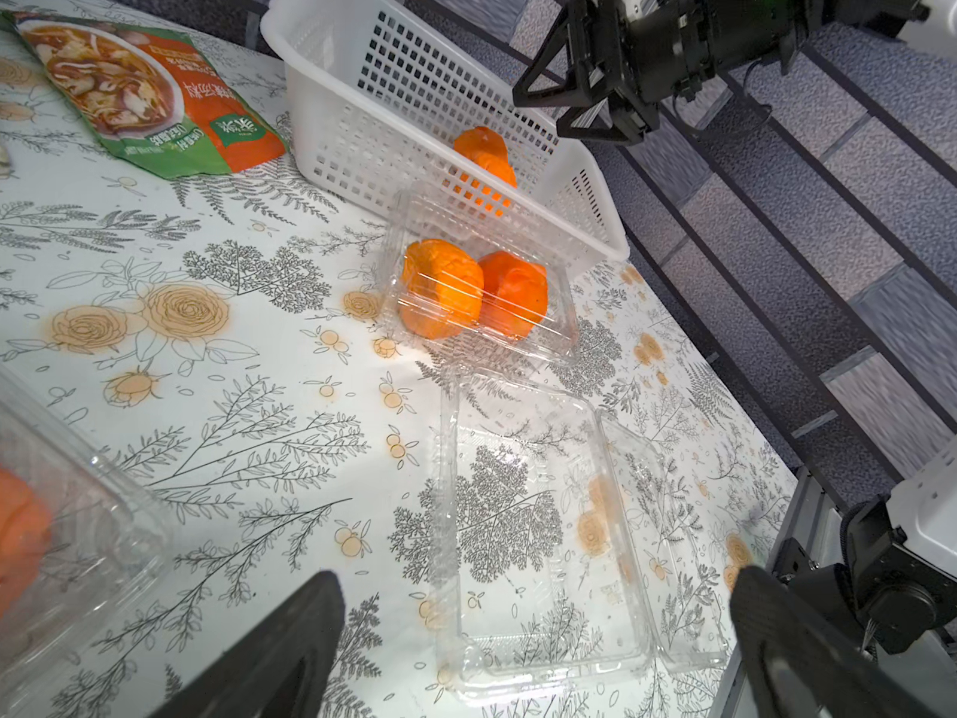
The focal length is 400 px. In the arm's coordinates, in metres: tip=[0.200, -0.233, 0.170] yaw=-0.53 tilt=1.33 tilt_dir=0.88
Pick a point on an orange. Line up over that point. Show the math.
Orange: at (441, 305)
Going straight down, the gripper lands at: (349, 696)
Offset right in the picture: about -0.016 m, ignoring height (the point only appears right of the landing spot because of the viewpoint)
Offset up in the picture: about 0.206 m
Picture right, in the arm's axes = (cos(yaw), sin(yaw)) = (cos(-0.53), sin(-0.53)) = (0.863, -0.506)
Picture up, in the arm's axes = (-sin(yaw), cos(yaw)) = (0.506, 0.863)
Move = offset right * picture right + offset up * picture up = -0.016 * (0.863, -0.506) + 0.206 * (0.506, 0.863) = (0.090, 0.186) m
Target = tip + move = (0.200, -0.233) + (0.090, 0.186) = (0.290, -0.047) m
Distance to move = sqrt(0.090^2 + 0.186^2) = 0.207 m
Lined up before moving (within 0.02 m)? 0.207 >= 0.02, so no
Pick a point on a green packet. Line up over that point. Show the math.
Green packet: at (162, 110)
Going straight down, the gripper lands at: (349, 696)
Offset right in the picture: about -0.240 m
Offset up in the picture: about 0.295 m
Picture right, in the arm's axes = (cos(yaw), sin(yaw)) = (cos(-0.53), sin(-0.53)) = (0.863, -0.506)
Picture up, in the arm's axes = (-sin(yaw), cos(yaw)) = (0.506, 0.863)
Move = offset right * picture right + offset up * picture up = -0.240 * (0.863, -0.506) + 0.295 * (0.506, 0.863) = (-0.058, 0.376) m
Target = tip + move = (0.200, -0.233) + (-0.058, 0.376) = (0.142, 0.143) m
Distance to move = sqrt((-0.058)^2 + 0.376^2) = 0.380 m
Lined up before moving (within 0.02 m)? 0.380 >= 0.02, so no
